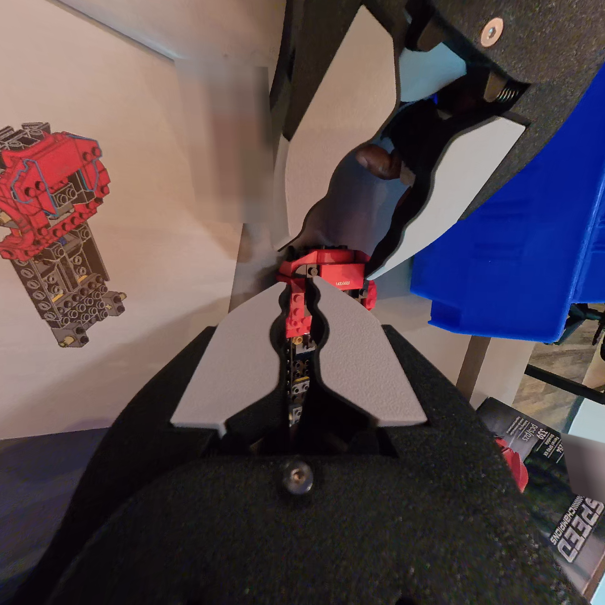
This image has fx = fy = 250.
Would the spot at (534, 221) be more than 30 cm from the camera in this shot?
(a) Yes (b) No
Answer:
(b) No
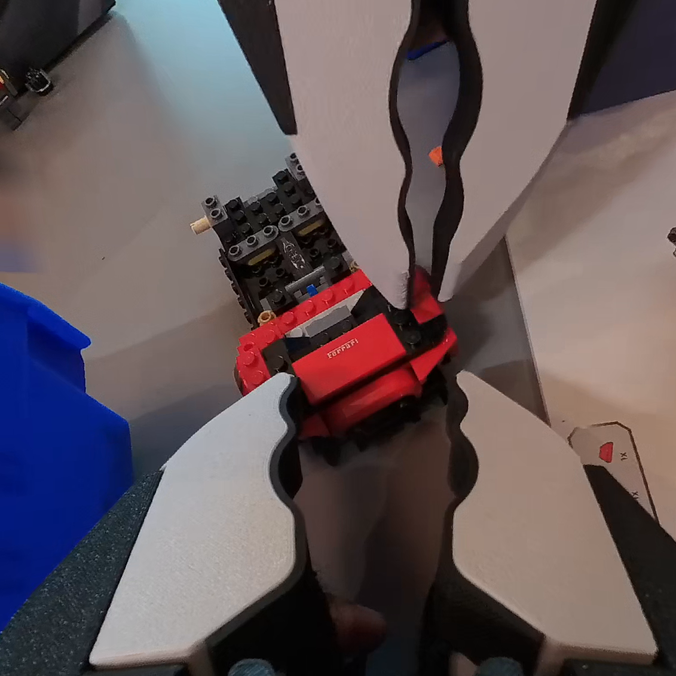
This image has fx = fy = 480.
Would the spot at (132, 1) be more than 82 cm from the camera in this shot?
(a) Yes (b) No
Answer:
(b) No
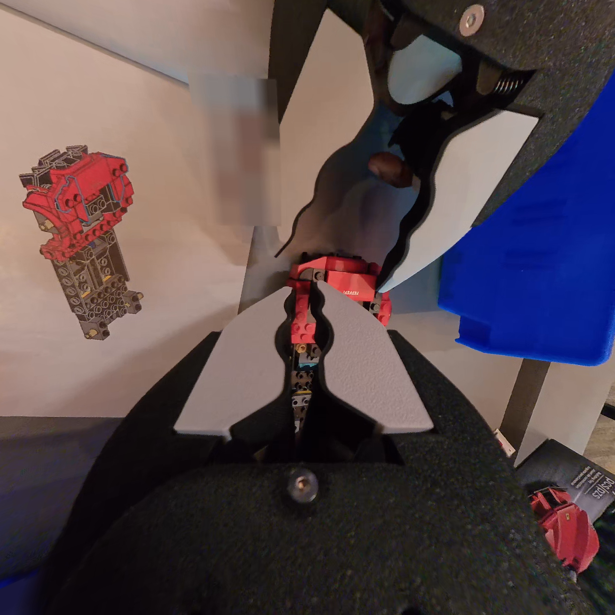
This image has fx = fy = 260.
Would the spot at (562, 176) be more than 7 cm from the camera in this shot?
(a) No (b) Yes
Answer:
(b) Yes
